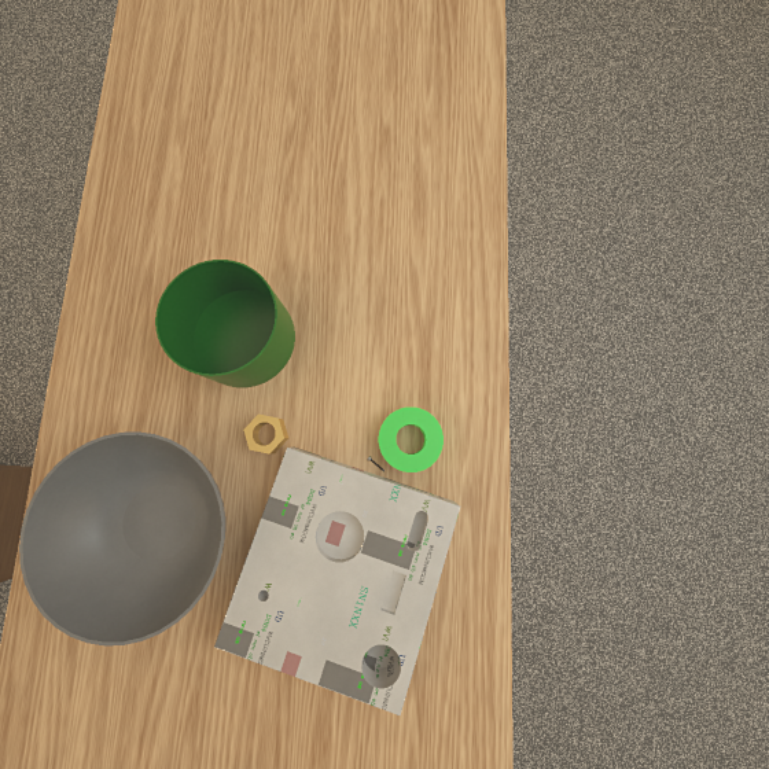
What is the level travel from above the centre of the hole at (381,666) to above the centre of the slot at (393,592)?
6.5 cm
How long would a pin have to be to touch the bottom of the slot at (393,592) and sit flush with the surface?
0.6 cm
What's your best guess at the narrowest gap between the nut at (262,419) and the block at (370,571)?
1.2 cm
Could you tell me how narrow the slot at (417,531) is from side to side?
1.4 cm
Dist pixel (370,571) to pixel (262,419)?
18.9 cm
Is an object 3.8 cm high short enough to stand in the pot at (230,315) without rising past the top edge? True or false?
True
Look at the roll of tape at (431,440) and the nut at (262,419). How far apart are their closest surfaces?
10.0 cm
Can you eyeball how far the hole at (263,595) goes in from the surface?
1.3 cm
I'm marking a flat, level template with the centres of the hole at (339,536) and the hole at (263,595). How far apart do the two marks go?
9.0 cm
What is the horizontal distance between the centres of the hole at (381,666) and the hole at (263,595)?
12.9 cm
